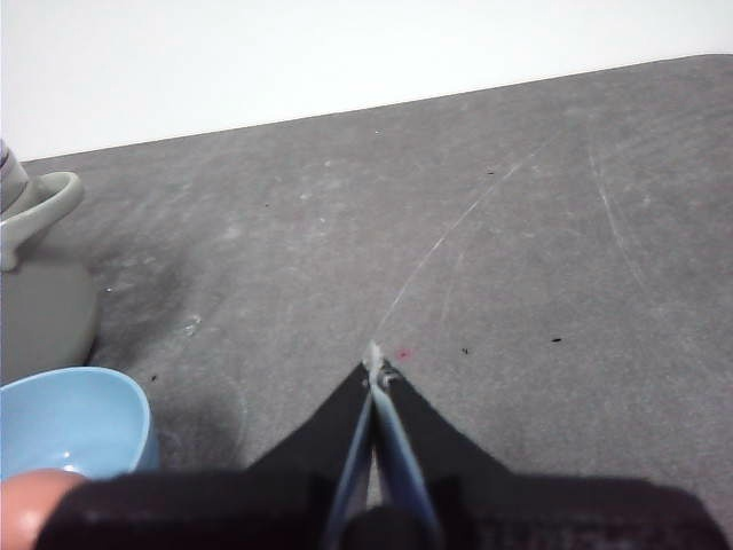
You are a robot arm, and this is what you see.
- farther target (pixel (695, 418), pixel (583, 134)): pixel (583, 134)
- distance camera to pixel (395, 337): 326 millimetres
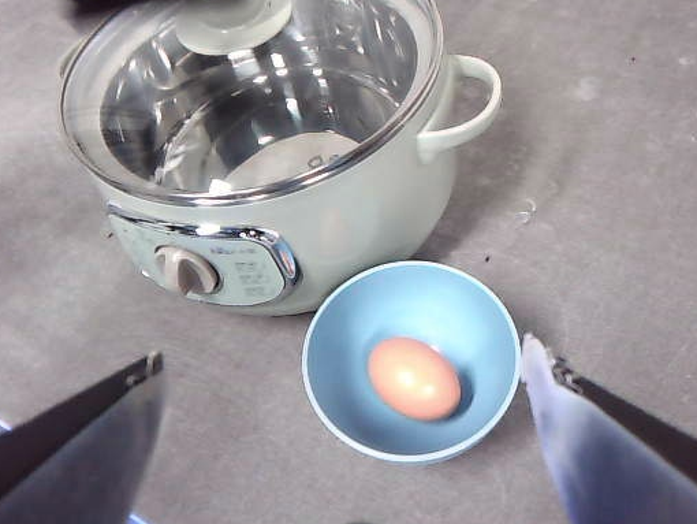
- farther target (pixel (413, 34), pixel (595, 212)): pixel (595, 212)
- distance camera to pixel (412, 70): 386 millimetres
